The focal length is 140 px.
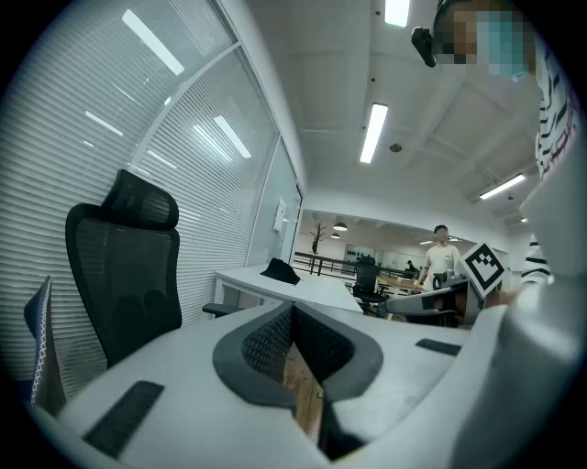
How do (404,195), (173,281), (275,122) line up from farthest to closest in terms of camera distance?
(404,195) → (275,122) → (173,281)

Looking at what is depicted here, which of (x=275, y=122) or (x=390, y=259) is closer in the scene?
(x=275, y=122)

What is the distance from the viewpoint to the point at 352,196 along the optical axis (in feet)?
11.302

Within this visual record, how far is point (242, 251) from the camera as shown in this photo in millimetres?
1268

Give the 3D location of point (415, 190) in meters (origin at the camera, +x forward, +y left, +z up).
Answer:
(3.085, -3.453, 1.274)

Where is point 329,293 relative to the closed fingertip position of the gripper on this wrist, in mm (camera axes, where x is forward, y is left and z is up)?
(865, -265, -389)

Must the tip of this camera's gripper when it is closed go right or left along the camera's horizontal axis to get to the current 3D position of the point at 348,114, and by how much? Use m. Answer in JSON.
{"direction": "right", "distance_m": 0.978}

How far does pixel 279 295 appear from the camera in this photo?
0.794 meters

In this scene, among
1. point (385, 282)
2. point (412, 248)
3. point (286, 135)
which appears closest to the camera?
point (286, 135)

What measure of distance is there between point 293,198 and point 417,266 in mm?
5255

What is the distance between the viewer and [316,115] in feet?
6.811

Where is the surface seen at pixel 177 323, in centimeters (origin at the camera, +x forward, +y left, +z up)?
(49.3, 57.2, -44.2)

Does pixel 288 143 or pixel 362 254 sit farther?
pixel 362 254

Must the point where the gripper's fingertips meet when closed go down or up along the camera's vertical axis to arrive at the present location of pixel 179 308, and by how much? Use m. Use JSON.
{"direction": "down", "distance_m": 0.312}

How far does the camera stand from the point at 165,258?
49.6 centimetres

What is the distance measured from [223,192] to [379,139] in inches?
94.05

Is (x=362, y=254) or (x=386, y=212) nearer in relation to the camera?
(x=386, y=212)

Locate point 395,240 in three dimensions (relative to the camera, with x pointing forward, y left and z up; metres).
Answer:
(4.365, -3.720, -0.207)

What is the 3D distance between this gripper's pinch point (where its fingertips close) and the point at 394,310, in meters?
0.145

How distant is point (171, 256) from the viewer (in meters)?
0.538

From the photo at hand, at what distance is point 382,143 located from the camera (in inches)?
90.83

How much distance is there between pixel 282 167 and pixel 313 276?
5.084 ft

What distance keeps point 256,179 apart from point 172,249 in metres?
0.989

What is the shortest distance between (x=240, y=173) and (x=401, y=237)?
18.070 feet

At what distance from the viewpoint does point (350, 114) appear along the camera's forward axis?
1871mm

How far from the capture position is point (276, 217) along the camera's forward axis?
196.1 centimetres

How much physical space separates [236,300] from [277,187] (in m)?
1.476
